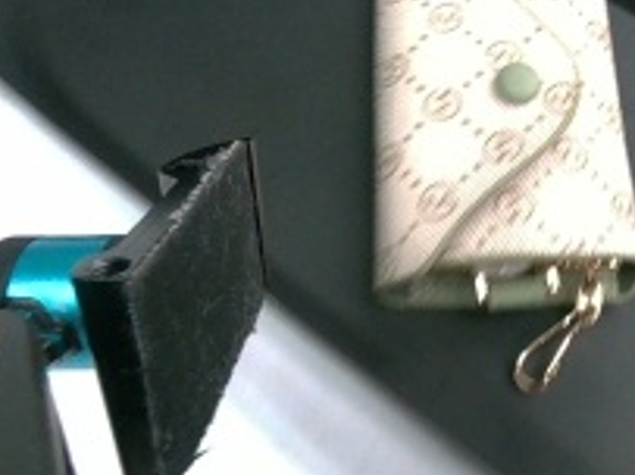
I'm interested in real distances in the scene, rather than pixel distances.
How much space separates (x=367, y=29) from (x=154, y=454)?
0.147m

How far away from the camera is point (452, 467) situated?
15.4 cm

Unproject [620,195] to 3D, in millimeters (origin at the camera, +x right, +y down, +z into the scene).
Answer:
(68, -9, 144)

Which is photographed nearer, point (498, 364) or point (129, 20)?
point (498, 364)

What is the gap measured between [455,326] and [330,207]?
44 mm

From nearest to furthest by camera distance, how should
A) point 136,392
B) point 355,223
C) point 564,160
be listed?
point 136,392
point 564,160
point 355,223

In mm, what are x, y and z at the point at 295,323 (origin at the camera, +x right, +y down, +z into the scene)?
(-4, 21, 169)

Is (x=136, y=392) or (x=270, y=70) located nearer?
(x=136, y=392)

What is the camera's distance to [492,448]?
151mm

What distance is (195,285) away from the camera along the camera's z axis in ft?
0.286

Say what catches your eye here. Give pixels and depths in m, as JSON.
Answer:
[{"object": "pouch", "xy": [498, 101], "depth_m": 0.146}]

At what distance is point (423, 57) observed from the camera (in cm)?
15.7

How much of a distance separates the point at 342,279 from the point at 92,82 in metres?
0.091

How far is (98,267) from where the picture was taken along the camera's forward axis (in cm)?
7.5

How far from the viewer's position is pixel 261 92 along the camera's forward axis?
7.59 inches

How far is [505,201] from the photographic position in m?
0.141

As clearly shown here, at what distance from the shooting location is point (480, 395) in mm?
156

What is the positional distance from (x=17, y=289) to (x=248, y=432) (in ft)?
0.294
